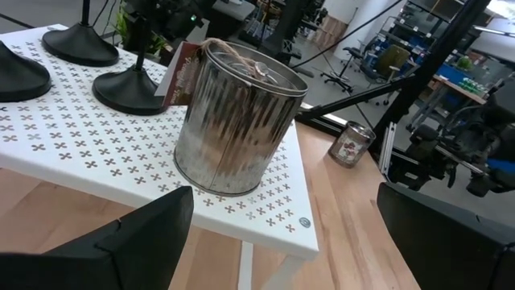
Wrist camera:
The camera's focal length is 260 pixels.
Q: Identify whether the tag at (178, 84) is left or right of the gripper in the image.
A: left
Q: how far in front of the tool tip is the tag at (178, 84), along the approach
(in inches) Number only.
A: 3.7
